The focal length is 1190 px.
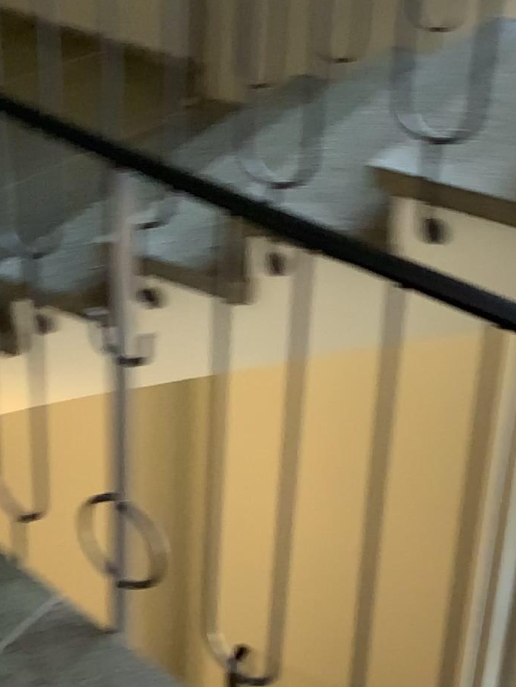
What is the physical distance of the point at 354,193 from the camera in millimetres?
2342

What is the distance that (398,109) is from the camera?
8.97 ft

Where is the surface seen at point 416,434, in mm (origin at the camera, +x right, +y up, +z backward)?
(605, -346, -4607)

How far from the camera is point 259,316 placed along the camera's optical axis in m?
2.42

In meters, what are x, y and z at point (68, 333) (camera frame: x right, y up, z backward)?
(-0.42, 0.02, -2.72)

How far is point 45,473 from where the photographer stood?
8.22 feet

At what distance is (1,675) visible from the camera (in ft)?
6.79

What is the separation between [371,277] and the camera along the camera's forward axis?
2.27m

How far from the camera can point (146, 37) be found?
4.67 m

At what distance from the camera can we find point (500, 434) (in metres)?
4.56

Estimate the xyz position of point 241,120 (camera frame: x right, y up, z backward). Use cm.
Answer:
(-5, 63, -337)

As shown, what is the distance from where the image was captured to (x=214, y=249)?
2479 millimetres
